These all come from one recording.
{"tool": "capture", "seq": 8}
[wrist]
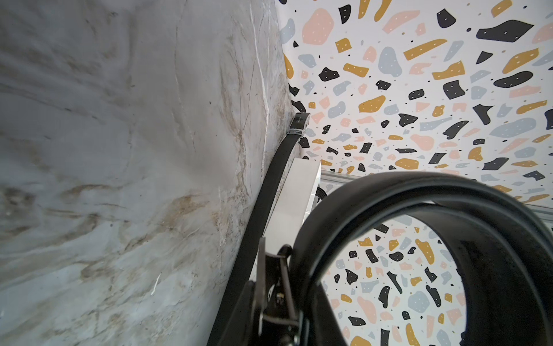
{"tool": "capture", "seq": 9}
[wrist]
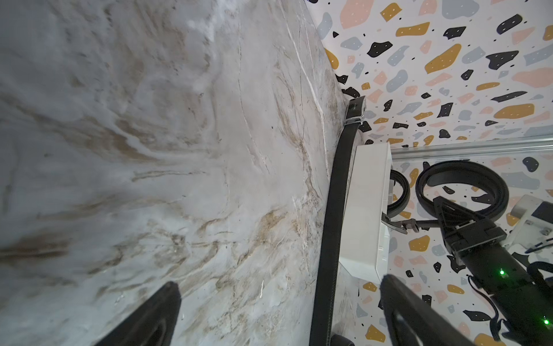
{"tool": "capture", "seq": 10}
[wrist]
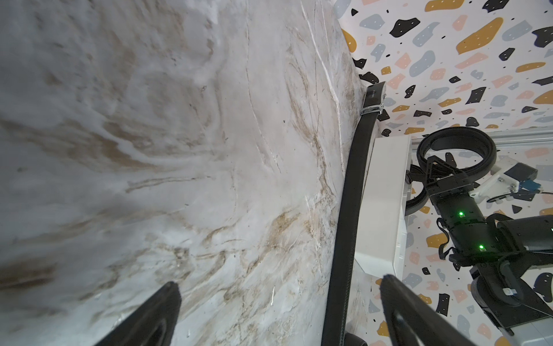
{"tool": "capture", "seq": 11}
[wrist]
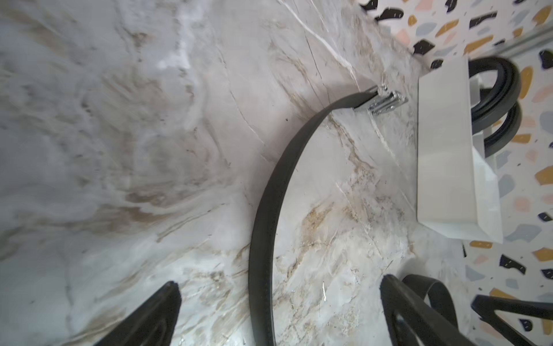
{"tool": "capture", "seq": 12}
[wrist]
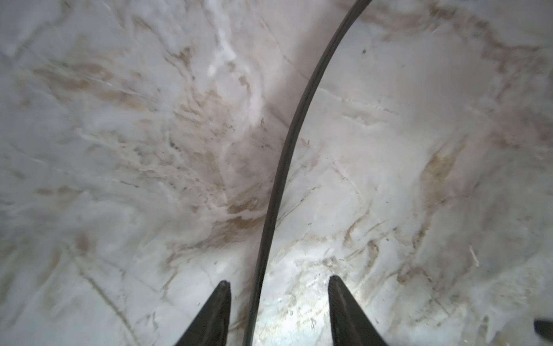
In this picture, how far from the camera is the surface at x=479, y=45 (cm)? 15.6
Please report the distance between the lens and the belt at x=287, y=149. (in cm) 13.8
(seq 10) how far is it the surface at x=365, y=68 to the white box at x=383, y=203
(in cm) 28.8
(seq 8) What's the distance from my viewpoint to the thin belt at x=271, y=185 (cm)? 37.5
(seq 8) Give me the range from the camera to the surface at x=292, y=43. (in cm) 39.1
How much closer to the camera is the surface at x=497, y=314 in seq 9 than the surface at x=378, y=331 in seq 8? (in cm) 11.3
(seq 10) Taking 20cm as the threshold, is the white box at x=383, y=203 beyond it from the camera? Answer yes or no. Yes.
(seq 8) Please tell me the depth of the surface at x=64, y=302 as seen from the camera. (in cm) 12.0
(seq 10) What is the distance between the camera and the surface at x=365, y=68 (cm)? 44.2
